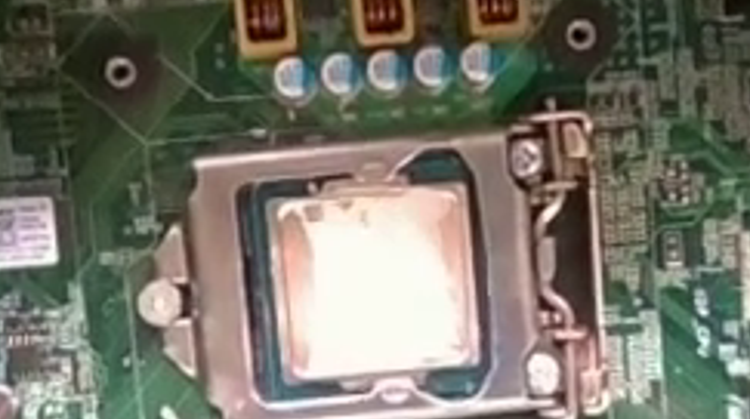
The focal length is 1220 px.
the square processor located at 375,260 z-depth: 0.198 m
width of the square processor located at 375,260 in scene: 0.032 m
